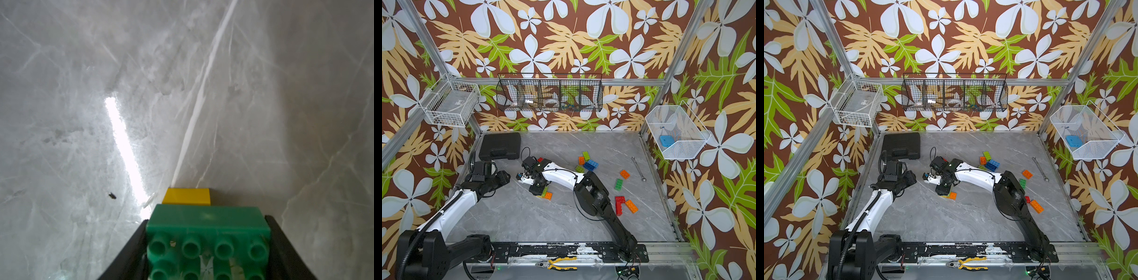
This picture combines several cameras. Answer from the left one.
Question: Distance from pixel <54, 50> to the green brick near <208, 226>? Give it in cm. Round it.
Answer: Roughly 14 cm in a straight line.

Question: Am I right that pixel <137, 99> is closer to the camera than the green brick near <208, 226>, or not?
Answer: No.

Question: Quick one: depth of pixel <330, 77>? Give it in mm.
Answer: Maybe 100 mm.

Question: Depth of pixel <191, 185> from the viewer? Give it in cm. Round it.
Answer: I'd estimate 12 cm.

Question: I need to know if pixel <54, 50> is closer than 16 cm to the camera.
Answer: Yes.

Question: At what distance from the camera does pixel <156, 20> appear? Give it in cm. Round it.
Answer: Approximately 10 cm.

